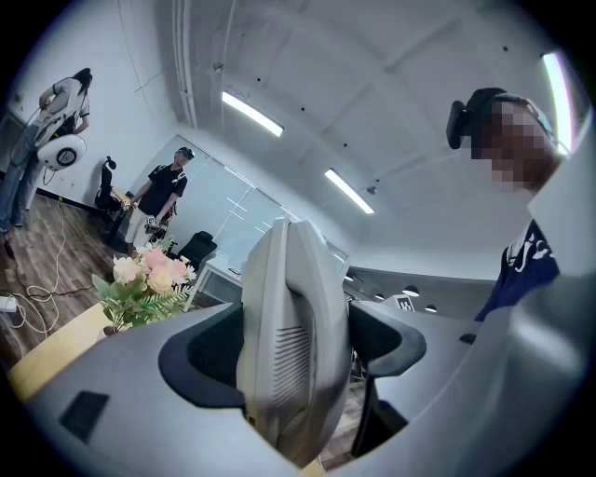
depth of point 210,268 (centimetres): 162.3
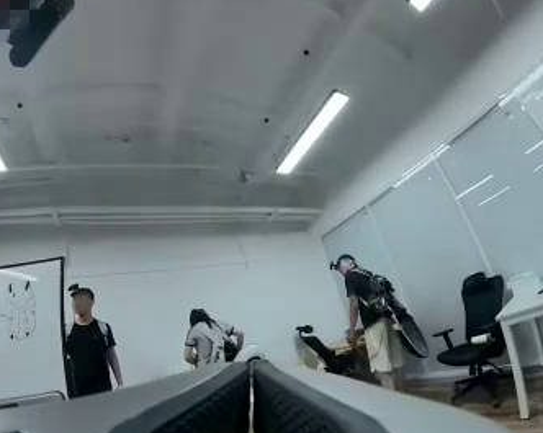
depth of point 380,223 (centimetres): 335.5
